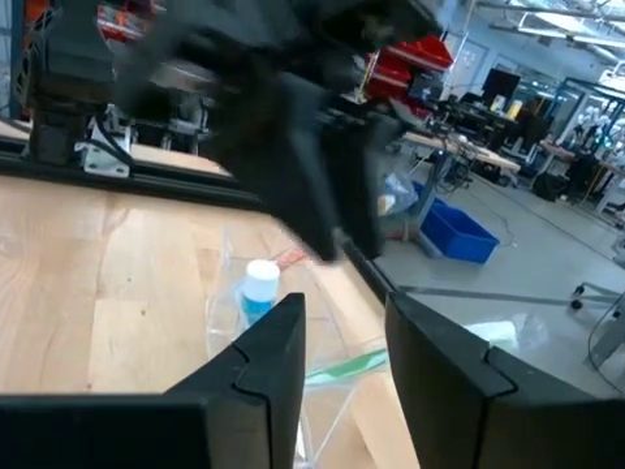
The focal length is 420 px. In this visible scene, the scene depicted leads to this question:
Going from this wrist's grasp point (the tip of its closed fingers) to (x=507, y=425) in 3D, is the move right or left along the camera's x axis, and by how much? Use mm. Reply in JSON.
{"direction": "right", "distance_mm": 17}

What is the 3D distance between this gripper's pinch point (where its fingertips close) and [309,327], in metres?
0.305

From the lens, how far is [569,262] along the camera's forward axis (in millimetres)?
3942

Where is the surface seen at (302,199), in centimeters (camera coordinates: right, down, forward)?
(-0.4, -1.5, 18.4)

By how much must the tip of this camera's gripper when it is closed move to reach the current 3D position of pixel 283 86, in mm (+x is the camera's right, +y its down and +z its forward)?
(-20, -76, 54)

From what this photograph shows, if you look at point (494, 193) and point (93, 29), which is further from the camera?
point (494, 193)

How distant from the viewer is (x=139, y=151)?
63.0 centimetres

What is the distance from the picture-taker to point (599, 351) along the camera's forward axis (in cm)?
238.7

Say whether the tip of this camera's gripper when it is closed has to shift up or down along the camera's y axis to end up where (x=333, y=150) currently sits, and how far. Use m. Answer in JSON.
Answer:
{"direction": "up", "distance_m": 0.065}

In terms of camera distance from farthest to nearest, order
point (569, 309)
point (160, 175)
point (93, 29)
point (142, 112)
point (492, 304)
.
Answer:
point (569, 309) → point (492, 304) → point (160, 175) → point (93, 29) → point (142, 112)

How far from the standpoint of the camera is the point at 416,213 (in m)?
3.089

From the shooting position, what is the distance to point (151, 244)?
0.439m

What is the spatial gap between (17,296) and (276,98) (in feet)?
0.917

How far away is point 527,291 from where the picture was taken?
2999 millimetres

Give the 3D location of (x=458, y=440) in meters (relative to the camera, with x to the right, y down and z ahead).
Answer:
(0.023, 0.033, 0.067)

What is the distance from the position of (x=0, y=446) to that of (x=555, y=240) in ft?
16.850

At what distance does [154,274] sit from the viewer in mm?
396

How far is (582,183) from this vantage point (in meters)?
5.342

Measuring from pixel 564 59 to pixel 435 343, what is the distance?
20.215ft

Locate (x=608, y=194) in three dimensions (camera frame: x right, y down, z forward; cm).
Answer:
(369.1, -49.5, 528.1)

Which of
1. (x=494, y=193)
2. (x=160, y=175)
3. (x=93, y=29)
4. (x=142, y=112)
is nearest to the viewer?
(x=142, y=112)

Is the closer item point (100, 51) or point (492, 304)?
point (100, 51)

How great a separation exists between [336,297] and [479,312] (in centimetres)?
223.1

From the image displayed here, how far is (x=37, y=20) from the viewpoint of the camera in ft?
1.357

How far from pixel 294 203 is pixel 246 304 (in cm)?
10.9

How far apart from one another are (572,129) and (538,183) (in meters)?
0.735

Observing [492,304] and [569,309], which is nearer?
[492,304]
